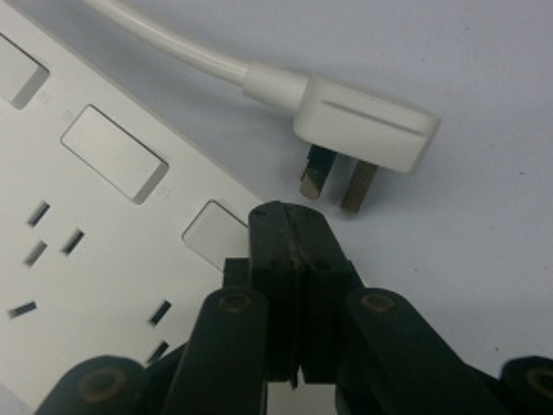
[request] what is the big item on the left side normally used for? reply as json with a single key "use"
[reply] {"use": "powering several electrical devices from one wall outlet"}
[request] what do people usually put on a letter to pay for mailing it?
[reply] a postage stamp
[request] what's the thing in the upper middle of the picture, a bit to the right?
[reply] it's a white electrical plug with a cord coming out of it.
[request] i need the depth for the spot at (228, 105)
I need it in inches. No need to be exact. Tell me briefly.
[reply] The camera is separated from the spot at (228, 105) by 5 in.
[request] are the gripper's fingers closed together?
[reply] yes, they're closed
